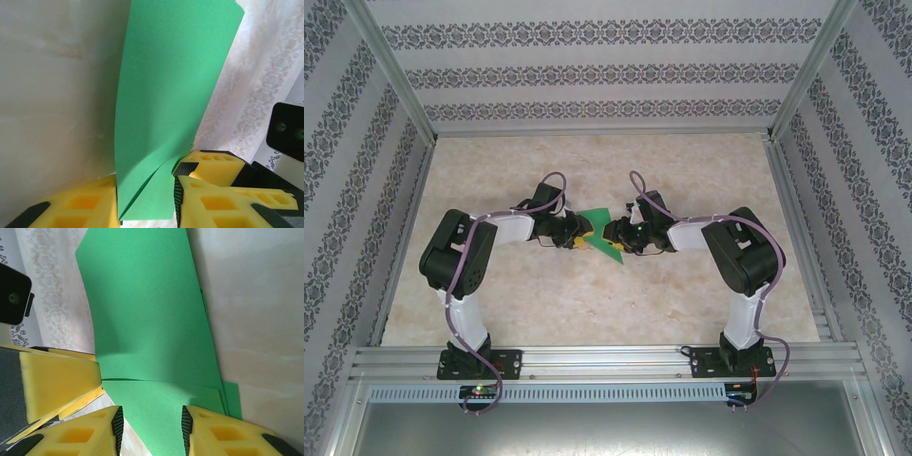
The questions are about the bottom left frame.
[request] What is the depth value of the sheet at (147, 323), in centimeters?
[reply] About 10.1 cm
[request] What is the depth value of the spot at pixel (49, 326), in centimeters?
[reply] About 39.2 cm
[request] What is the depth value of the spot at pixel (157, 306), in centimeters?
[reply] About 9.2 cm
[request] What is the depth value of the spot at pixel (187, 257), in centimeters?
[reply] About 7.6 cm
